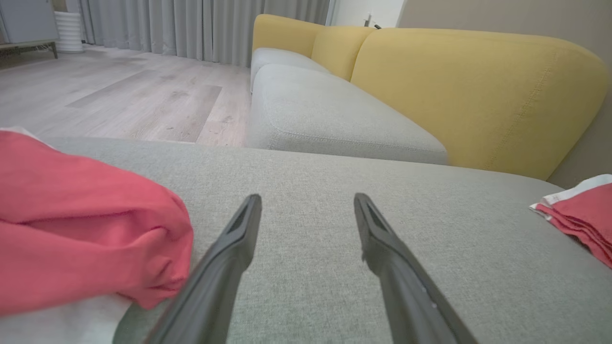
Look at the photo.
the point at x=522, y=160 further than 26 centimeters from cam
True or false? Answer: true
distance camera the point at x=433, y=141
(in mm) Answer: That's 698 millimeters.
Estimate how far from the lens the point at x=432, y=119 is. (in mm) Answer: 828 millimeters or so.
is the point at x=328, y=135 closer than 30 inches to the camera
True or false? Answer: true
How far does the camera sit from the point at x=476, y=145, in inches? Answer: I'd say 26.4 inches.
